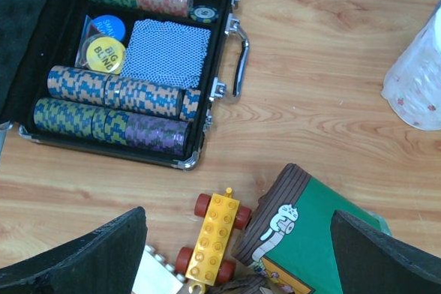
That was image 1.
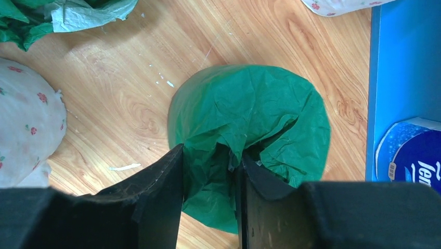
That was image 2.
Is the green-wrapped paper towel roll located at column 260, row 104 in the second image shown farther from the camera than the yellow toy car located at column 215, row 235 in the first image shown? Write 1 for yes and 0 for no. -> 0
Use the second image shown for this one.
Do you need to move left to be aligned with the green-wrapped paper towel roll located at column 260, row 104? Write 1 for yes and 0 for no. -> 0
